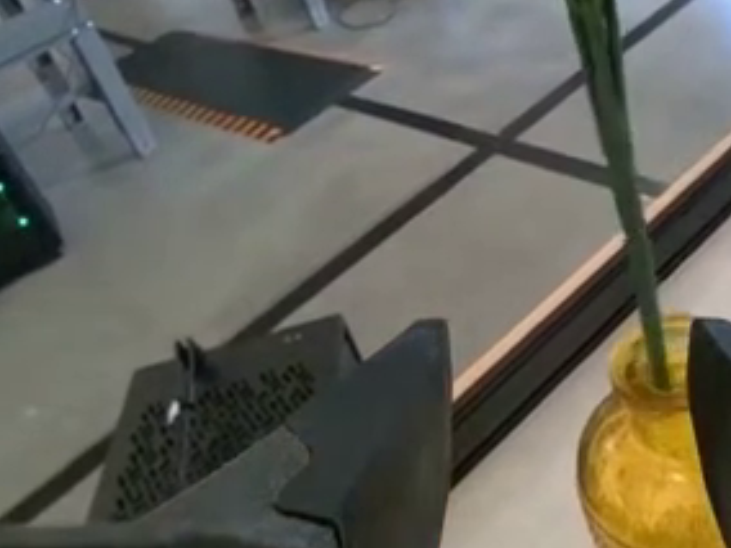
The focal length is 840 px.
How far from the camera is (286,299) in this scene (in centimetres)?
191.0

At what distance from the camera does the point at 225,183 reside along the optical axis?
95.67 inches

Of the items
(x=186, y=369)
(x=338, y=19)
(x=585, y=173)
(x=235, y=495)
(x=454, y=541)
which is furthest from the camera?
(x=338, y=19)

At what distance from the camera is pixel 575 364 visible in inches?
15.00

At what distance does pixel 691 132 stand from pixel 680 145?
2.18 inches

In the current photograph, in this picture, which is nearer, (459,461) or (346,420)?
(346,420)

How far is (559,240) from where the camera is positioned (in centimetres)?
174.2

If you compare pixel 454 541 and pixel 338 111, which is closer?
pixel 454 541

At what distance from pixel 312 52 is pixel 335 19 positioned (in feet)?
0.899

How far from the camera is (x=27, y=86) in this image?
289.4 cm

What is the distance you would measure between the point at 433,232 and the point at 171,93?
1.541 m

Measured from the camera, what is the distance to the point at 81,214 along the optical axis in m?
2.577

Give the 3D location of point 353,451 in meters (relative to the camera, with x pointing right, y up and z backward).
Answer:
(-0.001, -0.015, -0.073)

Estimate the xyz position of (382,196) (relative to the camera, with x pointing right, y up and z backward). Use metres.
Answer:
(0.048, 0.195, -2.107)

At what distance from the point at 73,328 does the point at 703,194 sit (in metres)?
1.904

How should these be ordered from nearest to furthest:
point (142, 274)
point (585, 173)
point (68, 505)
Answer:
point (68, 505), point (585, 173), point (142, 274)

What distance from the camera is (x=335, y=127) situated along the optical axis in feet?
8.156

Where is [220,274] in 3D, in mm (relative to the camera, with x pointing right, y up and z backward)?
(-339, 3, -2080)

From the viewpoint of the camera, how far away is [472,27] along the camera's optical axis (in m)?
2.771

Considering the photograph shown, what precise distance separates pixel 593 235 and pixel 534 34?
1096 millimetres

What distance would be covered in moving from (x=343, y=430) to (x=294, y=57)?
3.039 meters

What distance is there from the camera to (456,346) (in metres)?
1.603

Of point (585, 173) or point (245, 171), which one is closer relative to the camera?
point (585, 173)
